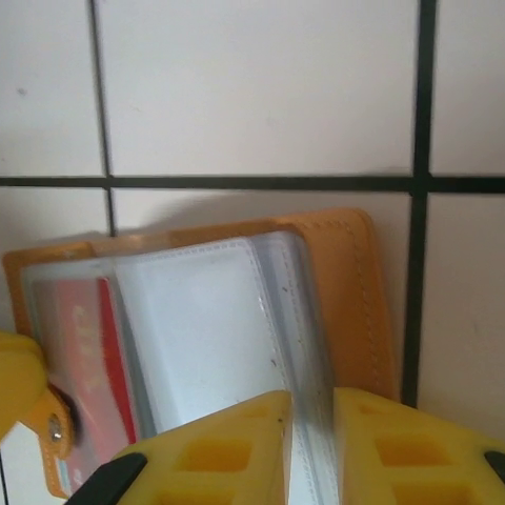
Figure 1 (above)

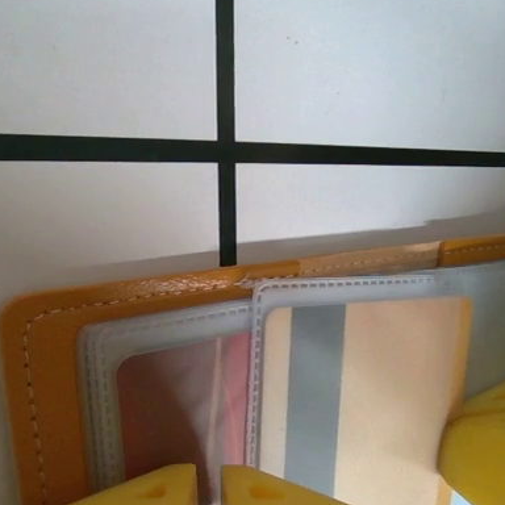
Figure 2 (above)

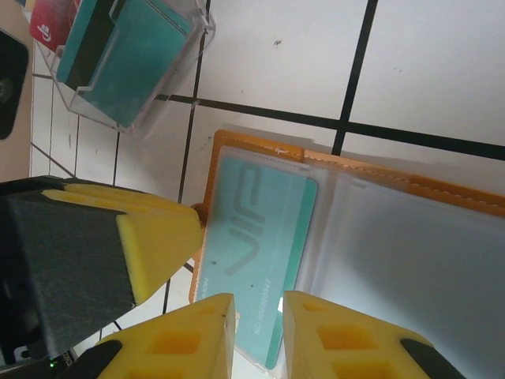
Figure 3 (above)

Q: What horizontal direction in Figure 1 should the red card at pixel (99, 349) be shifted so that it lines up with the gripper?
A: right
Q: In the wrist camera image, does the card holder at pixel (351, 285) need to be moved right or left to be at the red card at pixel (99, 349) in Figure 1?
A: left
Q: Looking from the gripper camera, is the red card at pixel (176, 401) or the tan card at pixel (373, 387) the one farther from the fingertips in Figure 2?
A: tan card
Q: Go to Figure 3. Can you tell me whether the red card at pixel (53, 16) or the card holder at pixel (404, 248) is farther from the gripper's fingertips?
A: red card
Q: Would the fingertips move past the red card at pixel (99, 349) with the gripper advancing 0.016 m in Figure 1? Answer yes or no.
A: No
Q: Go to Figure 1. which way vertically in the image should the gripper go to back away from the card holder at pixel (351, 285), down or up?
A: down
